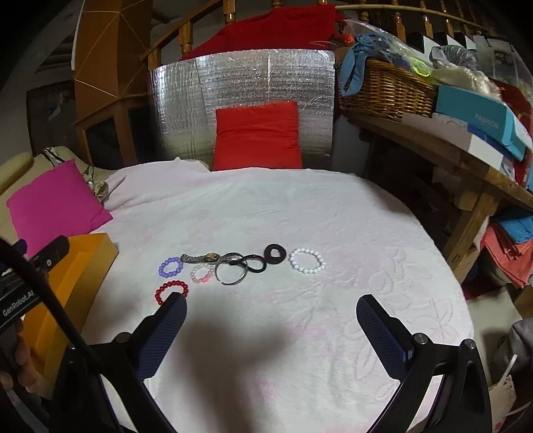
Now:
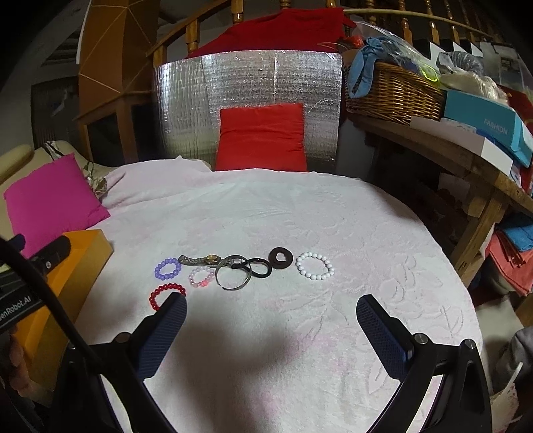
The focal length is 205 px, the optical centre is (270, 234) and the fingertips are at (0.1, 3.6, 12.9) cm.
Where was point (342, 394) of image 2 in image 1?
[332, 378]
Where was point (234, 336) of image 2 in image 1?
[232, 328]
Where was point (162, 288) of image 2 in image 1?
[166, 285]
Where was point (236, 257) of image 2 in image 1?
[233, 254]
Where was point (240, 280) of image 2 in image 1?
[238, 276]
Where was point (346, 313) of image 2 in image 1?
[336, 304]
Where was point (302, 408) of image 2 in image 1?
[295, 391]
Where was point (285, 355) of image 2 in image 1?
[279, 343]
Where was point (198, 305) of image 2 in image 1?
[200, 300]
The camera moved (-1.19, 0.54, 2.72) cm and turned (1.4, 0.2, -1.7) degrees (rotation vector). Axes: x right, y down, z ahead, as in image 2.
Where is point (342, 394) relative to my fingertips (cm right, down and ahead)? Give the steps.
In image 1: (332, 378)
Lens distortion: too large to triangulate
Depth by eye ≈ 17.8 cm
Right of the camera ≈ 8.7 cm
Down from the camera ≈ 19.2 cm
Offset = (right, down, depth) − fingertips = (8.7, 19.2, 17.8) − (0.1, 3.6, 12.9) = (8.6, 15.6, 4.9) cm
Is that point where the fingertips would close? no
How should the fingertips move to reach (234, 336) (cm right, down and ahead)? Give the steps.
In image 1: (232, 328)
Lens distortion: too large to triangulate
Depth by eye ≈ 24.6 cm
Right of the camera ≈ -4.8 cm
Down from the camera ≈ 13.7 cm
Offset = (right, down, depth) − fingertips = (-4.8, 13.7, 24.6) − (0.1, 3.6, 12.9) = (-4.9, 10.1, 11.7) cm
Is that point where the fingertips would close? no
